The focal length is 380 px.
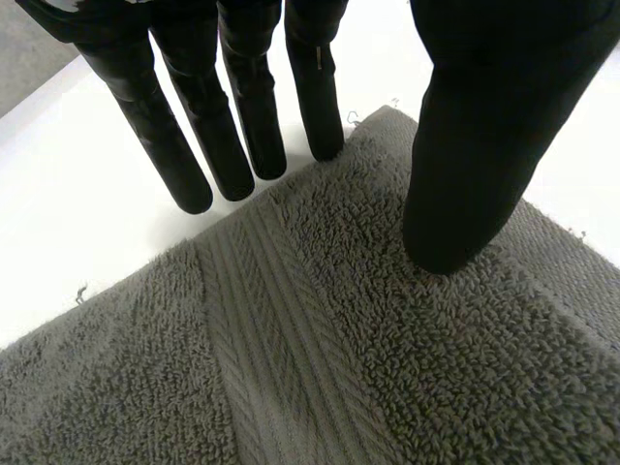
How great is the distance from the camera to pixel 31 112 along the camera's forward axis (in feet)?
1.553

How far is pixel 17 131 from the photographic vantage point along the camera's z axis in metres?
0.448
